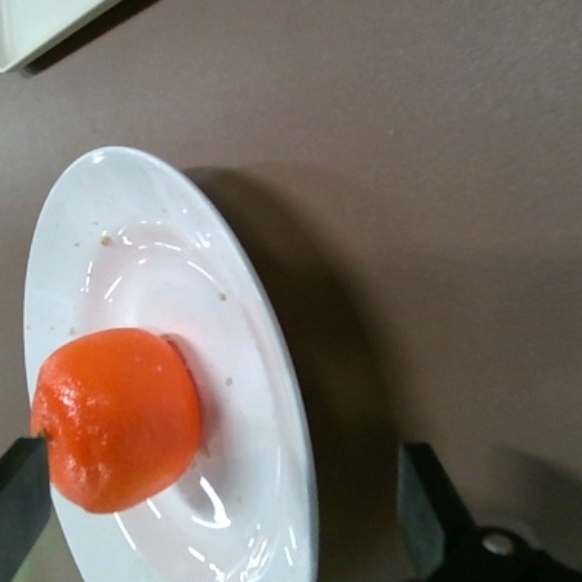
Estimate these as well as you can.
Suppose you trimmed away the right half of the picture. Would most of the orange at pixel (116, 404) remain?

Yes

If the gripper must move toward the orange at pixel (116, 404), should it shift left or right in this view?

Left

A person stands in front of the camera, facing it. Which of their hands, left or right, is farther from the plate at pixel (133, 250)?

Left

